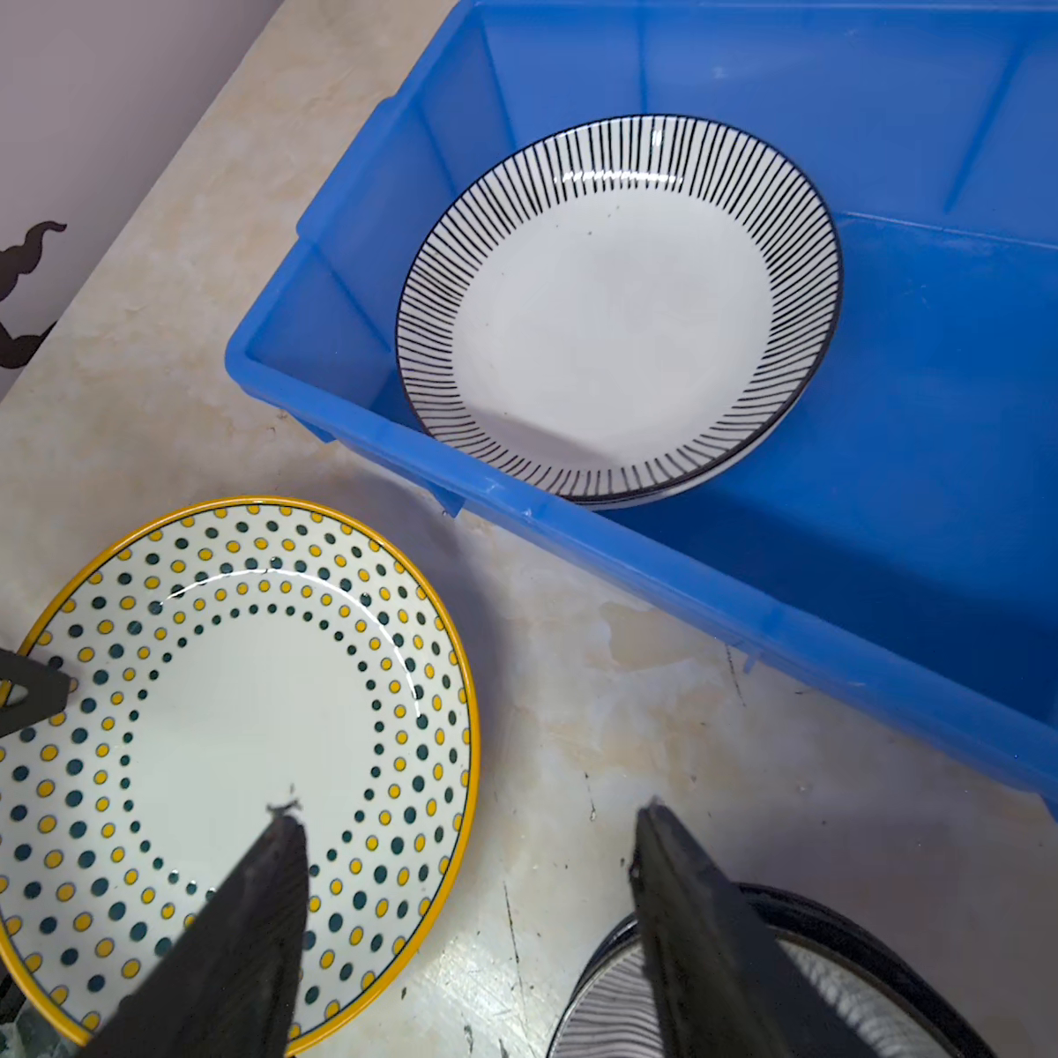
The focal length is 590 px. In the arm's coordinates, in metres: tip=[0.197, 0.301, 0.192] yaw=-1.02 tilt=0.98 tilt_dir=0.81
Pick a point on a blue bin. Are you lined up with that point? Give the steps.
Blue bin: at (1017, 541)
Spot straight below the gripper: (613, 824)
Gap right in the picture: about 0.166 m
Gap up in the picture: about 0.091 m
Picture right, in the arm's axes = (cos(yaw), sin(yaw)) = (cos(-1.02), sin(-1.02)) = (0.523, -0.852)
Picture up, in the arm's axes = (-sin(yaw), cos(yaw)) = (0.852, 0.523)
Move = gap right * picture right + gap up * picture up = 0.166 * (0.523, -0.852) + 0.091 * (0.852, 0.523) = (0.164, -0.094) m
Target = tip + move = (0.197, 0.301) + (0.164, -0.094) = (0.361, 0.207) m
Length of the move = sqrt(0.164^2 + (-0.094)^2) = 0.189 m
Lined up (within 0.02 m)? 0.189 >= 0.02, so no
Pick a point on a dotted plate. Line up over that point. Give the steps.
Dotted plate: at (254, 641)
Spot straight below the gripper: (613, 824)
Gap right in the picture: about -0.157 m
Gap up in the picture: about 0.075 m
Picture right, in the arm's axes = (cos(yaw), sin(yaw)) = (cos(-1.02), sin(-1.02)) = (0.523, -0.852)
Picture up, in the arm's axes = (-sin(yaw), cos(yaw)) = (0.852, 0.523)
Move = gap right * picture right + gap up * picture up = -0.157 * (0.523, -0.852) + 0.075 * (0.852, 0.523) = (-0.018, 0.173) m
Target = tip + move = (0.197, 0.301) + (-0.018, 0.173) = (0.179, 0.474) m
Length of the move = sqrt((-0.018)^2 + 0.173^2) = 0.174 m
Lined up before moving (within 0.02 m)? 0.174 >= 0.02, so no
